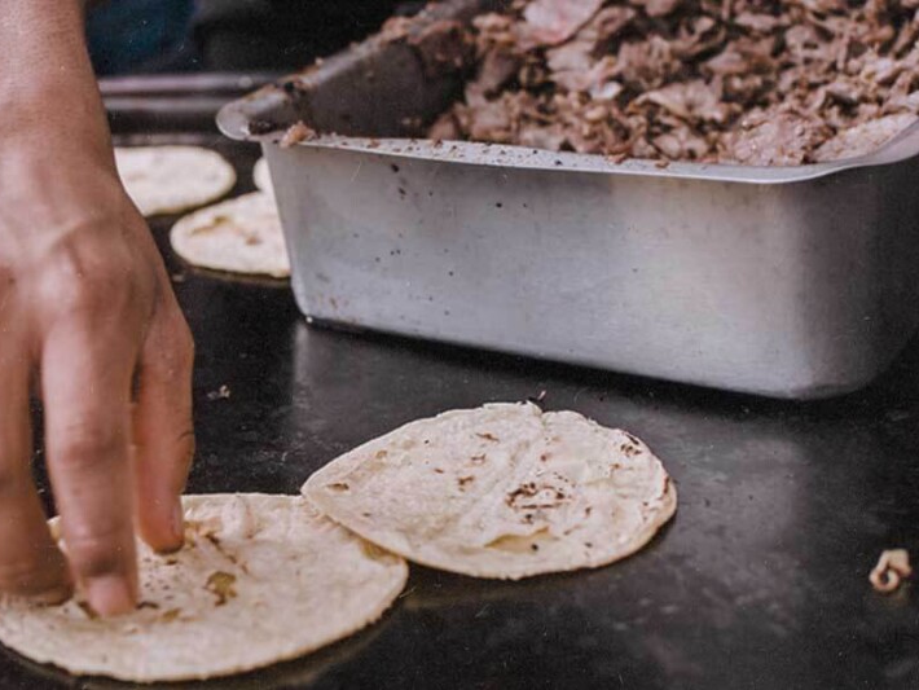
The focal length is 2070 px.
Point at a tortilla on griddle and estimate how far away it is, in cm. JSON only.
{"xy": [218, 597], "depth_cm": 69.7}
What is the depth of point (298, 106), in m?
0.902
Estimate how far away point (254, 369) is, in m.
0.872
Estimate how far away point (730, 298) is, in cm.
76.1
